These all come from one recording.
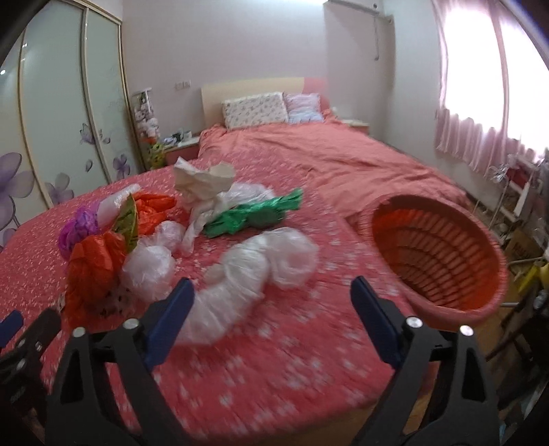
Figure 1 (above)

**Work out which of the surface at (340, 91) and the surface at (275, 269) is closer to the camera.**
the surface at (275, 269)

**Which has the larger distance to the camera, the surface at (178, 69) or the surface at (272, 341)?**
My answer is the surface at (178, 69).

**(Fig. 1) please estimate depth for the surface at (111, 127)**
140.3 cm or so.

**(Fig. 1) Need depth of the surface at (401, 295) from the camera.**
It's 17.5 cm away.

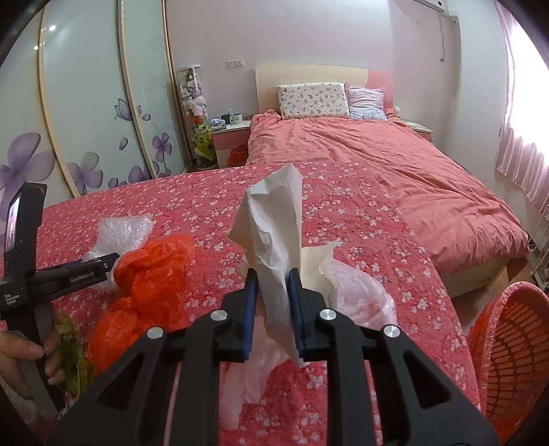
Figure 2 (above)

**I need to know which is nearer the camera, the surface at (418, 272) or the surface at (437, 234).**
That's the surface at (418, 272).

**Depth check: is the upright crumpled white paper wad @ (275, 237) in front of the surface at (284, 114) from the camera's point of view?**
Yes

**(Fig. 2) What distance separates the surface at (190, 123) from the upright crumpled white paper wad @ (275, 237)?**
237.0 cm

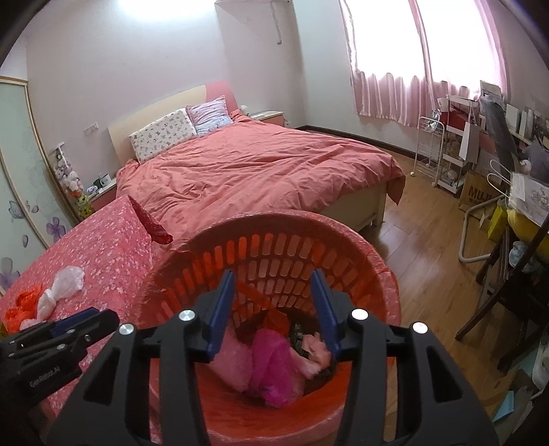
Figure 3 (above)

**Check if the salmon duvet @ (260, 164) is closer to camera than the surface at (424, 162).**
Yes

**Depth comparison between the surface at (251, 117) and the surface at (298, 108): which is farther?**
the surface at (298, 108)

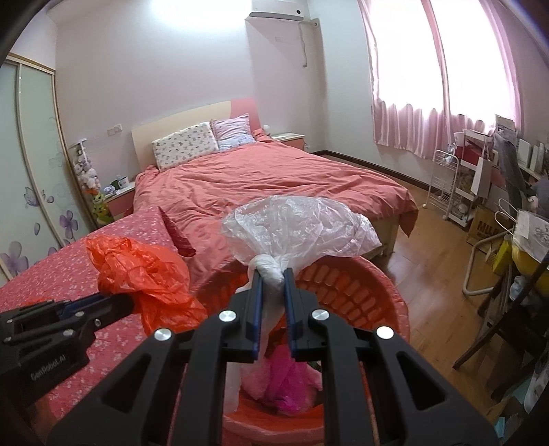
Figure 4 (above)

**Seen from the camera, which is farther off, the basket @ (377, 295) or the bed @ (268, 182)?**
The bed, I'd say.

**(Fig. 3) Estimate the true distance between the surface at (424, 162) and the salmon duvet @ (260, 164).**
That's roughly 176.0 cm.

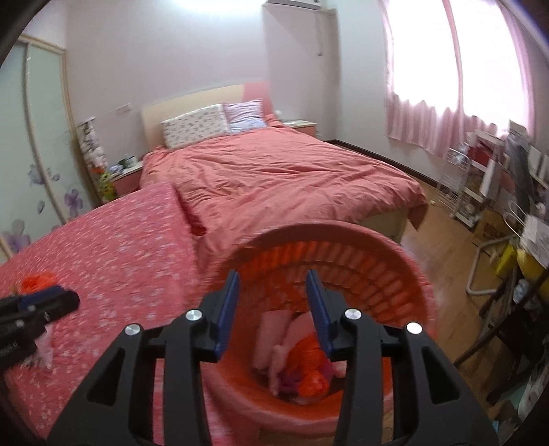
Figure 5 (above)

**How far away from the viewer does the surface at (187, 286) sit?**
25.3 cm.

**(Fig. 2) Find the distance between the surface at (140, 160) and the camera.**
Somewhere near 140.5 cm.

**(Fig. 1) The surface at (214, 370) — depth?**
13.3 cm from the camera.

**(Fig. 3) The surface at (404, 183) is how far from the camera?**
Around 99.2 cm.

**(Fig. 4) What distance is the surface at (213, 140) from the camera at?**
Close to 208.5 cm.

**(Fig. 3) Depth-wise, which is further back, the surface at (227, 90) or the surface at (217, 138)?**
The farther one is the surface at (227, 90).

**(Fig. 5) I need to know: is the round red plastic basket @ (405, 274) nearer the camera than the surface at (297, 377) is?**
Yes

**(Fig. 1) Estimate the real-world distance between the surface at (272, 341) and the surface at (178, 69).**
Around 264.1 cm.

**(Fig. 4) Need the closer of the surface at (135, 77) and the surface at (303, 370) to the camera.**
The surface at (303, 370).

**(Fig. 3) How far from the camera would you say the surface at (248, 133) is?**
Maybe 163.1 cm.

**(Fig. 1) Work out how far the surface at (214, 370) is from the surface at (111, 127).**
About 222.3 cm, straight-line.

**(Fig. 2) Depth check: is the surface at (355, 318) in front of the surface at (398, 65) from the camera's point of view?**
Yes

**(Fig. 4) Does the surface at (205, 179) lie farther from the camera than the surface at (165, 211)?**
Yes

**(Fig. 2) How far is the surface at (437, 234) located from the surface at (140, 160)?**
They're about 190.7 cm apart.

